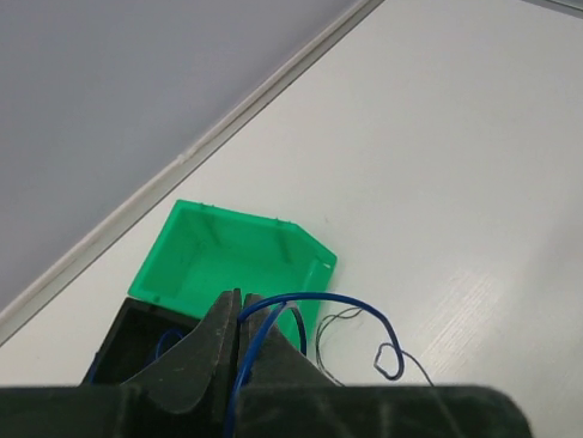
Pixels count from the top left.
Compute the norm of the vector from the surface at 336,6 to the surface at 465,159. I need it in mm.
approximately 348 mm

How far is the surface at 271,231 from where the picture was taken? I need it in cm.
approximately 49 cm

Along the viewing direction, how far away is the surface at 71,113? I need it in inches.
approximately 20 in

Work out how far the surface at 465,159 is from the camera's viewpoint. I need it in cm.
approximately 58 cm

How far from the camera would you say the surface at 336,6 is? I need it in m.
approximately 0.76 m

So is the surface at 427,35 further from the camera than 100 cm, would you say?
nope

